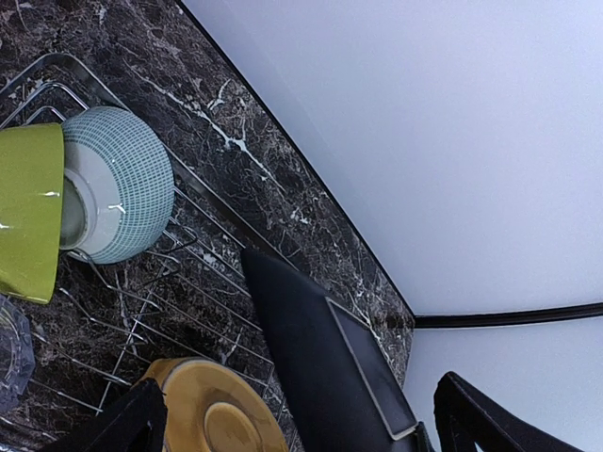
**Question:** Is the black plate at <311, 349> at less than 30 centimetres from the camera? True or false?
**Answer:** true

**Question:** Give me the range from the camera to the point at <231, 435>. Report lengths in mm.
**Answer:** 242 millimetres

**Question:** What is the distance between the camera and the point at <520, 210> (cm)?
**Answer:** 50 centimetres

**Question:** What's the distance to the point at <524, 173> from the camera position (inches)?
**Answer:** 17 inches

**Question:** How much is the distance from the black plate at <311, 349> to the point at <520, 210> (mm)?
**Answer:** 544 millimetres

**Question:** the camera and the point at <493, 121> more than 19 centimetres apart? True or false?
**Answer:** true

